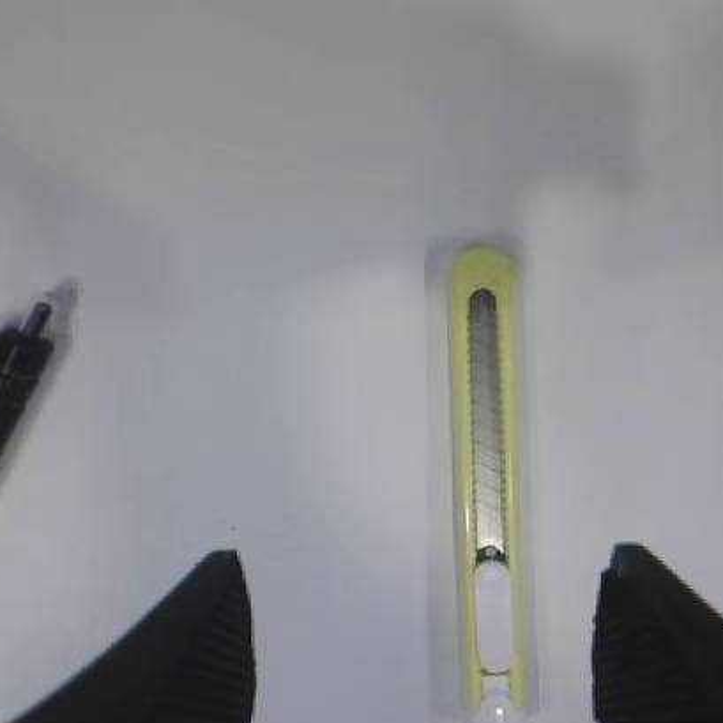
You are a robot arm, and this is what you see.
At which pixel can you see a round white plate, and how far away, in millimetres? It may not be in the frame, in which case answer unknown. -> unknown
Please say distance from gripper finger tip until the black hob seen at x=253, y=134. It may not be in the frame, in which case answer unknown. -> unknown
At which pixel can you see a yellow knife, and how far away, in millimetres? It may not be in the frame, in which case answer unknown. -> x=487, y=499, 209 millimetres
